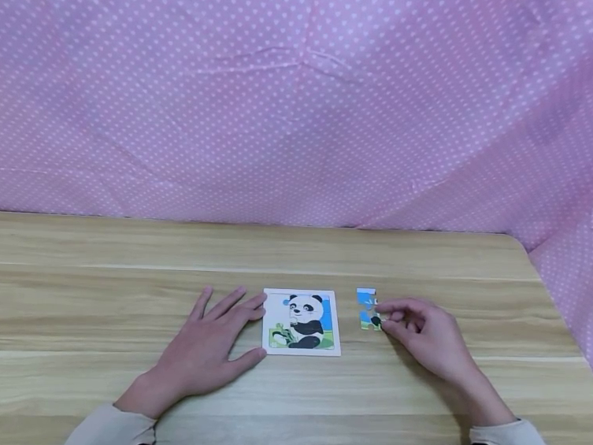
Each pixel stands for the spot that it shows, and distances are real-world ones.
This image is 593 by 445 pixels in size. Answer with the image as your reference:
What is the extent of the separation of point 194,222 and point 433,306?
405mm

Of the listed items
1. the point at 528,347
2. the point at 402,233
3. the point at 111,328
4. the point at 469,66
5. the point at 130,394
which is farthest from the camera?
the point at 402,233

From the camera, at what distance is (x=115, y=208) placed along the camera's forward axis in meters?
0.589

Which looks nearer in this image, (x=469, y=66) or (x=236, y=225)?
(x=469, y=66)

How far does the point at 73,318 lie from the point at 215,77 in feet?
1.298

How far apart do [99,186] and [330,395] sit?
18.61 inches

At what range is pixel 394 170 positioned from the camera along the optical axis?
0.550 meters

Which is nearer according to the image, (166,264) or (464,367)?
(464,367)

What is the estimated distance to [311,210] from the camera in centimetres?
61.3

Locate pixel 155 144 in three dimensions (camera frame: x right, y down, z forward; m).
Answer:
(-0.191, -0.117, 0.493)

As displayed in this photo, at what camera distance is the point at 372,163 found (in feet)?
1.721

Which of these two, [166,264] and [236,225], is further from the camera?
[236,225]

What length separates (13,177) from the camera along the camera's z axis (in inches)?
21.02

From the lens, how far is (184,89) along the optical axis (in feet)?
1.430

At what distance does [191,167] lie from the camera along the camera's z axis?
509 millimetres

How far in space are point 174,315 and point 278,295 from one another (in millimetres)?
153

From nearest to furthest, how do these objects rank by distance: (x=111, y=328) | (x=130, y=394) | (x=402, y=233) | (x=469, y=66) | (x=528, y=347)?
(x=130, y=394) → (x=469, y=66) → (x=111, y=328) → (x=528, y=347) → (x=402, y=233)

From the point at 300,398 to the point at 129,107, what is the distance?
1.499 feet

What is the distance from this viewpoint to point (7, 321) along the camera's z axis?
459mm

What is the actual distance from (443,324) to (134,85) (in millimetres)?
501

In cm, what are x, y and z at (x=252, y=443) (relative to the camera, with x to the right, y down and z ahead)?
(-5.1, 28.8, 41.0)

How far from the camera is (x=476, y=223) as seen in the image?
26.44 inches

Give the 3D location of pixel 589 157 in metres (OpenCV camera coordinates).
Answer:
(0.421, -0.102, 0.553)
